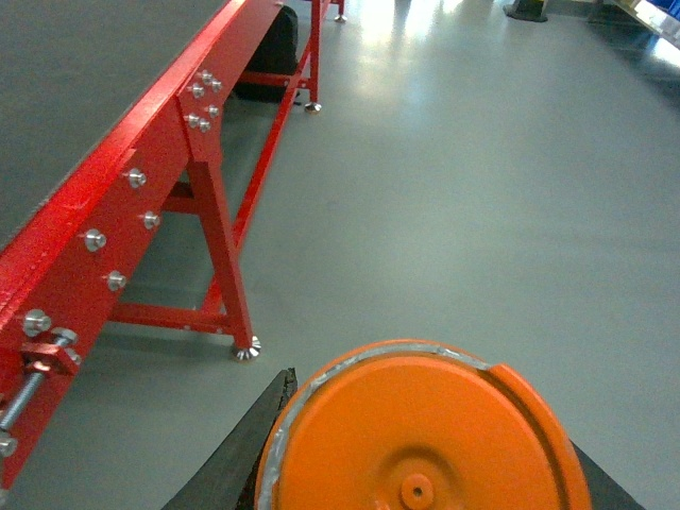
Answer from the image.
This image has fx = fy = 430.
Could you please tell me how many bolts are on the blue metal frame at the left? The metal frame at the left is red, not blue, and it has many silver bolts.
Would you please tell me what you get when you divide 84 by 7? 12
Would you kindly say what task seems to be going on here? Unclear; no particular task is evident
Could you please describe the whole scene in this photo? A red metal frame with silver bolts and a dark flat surface on top runs along the left side, standing on a smooth grey-green floor. A round orange object with a small hole in its middle is in the foreground at the bottom. Light reflects off the floor near the top of the view.
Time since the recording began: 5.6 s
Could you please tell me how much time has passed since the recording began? 5.6 seconds
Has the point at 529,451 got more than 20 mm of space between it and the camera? Yes
